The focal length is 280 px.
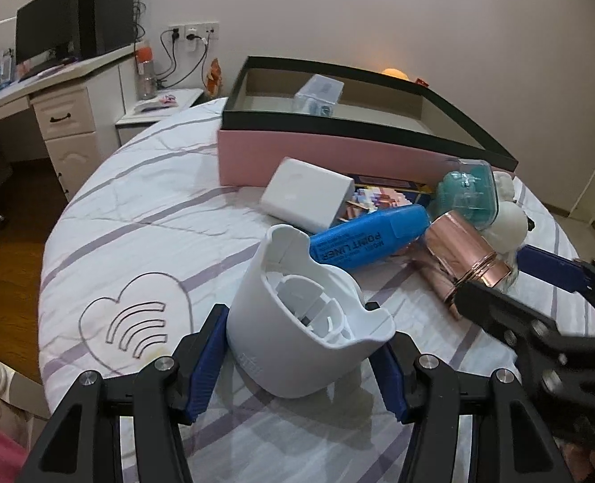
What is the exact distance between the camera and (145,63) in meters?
0.903

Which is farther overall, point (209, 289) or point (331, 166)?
point (331, 166)

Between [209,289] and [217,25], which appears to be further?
[217,25]

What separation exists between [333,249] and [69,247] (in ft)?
0.551

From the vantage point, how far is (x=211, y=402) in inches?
3.85

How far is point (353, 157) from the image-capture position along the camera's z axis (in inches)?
7.61

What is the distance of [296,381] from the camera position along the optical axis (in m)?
0.090

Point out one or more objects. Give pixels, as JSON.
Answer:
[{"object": "white holder", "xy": [304, 315]}]

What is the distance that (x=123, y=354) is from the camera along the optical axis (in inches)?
4.04

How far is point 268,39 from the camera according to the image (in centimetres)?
101.1

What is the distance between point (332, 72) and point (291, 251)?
350 mm

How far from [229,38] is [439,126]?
113.1 centimetres

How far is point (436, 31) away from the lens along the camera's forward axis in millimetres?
949

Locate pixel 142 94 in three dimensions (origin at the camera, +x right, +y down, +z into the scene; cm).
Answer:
(-72.0, -68.4, 100.4)

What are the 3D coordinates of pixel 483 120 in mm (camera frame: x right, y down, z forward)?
(1164, -747, 1311)

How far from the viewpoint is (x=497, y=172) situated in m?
0.193

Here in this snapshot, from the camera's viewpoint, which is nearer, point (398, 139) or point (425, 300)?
point (425, 300)

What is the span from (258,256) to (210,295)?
0.189 ft
